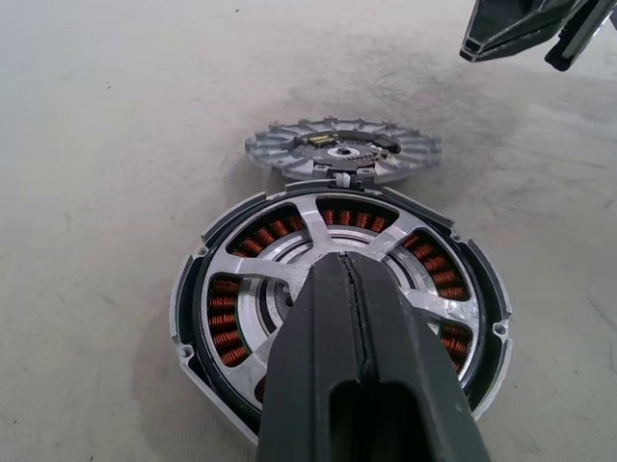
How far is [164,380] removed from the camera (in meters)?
0.117

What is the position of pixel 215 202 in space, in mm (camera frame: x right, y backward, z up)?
(-43, -171, 15)

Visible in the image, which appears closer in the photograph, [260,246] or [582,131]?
[260,246]

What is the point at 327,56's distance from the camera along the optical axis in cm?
27.4

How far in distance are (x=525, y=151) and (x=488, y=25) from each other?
0.075 metres

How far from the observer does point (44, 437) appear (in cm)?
10.5

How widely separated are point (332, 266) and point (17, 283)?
0.125m

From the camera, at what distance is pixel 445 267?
0.123 metres

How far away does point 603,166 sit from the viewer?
0.619ft

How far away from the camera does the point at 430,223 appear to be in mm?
131

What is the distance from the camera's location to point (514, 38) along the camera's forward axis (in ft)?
0.514

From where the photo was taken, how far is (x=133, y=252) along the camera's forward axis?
15.2 cm

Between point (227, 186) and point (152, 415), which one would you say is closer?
point (152, 415)

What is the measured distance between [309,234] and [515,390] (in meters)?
0.079

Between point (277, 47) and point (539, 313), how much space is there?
0.252 m

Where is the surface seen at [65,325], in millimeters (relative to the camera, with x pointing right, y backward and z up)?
(-85, -129, -31)

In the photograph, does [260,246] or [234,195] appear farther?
[234,195]

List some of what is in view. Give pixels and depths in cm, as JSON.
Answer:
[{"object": "lid", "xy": [339, 151], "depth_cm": 17.3}, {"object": "spoked rotor", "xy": [313, 223], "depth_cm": 12.9}]
